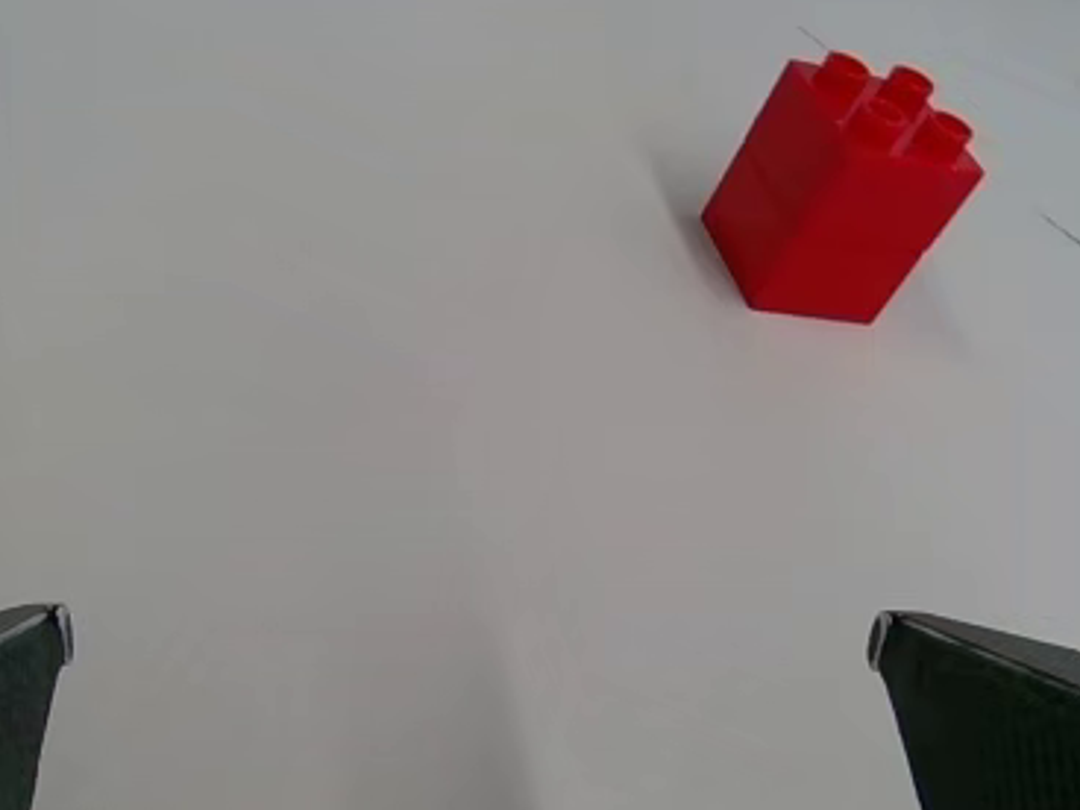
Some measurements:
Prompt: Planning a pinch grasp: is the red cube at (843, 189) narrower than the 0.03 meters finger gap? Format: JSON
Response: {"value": false}

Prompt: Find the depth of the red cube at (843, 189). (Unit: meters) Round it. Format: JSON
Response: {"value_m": 0.22}

